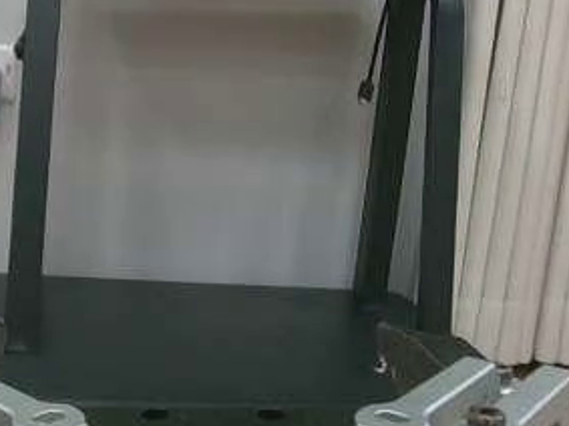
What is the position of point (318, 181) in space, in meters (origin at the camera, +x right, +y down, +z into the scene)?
(0.052, -0.052, 1.318)

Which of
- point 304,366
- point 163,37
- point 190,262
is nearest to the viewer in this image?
point 304,366

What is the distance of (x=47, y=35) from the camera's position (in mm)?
900

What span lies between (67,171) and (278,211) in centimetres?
35.1

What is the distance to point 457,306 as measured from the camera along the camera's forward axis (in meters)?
1.250

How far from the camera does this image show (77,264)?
4.089 feet

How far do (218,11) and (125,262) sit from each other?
1.407 feet

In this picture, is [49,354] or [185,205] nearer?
[49,354]

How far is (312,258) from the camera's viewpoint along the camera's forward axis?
1345 mm

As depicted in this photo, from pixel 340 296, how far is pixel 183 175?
31.3 cm

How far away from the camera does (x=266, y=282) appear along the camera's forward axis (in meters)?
1.336

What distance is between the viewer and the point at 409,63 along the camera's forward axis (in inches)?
46.55

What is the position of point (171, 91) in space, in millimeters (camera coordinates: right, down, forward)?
(-178, -191, 1225)

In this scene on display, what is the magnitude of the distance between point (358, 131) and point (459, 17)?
305 millimetres

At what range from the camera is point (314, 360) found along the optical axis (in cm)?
103.3

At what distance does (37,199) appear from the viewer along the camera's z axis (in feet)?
2.975

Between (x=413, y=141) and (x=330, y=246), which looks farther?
(x=330, y=246)

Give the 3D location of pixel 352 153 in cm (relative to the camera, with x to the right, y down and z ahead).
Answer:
(10.8, -9.8, 132.1)

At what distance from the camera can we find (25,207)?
0.905m

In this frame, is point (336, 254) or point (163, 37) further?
point (336, 254)

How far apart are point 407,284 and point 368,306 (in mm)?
113

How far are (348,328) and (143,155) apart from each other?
0.409 metres

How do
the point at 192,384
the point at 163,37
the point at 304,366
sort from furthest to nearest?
the point at 163,37 → the point at 304,366 → the point at 192,384
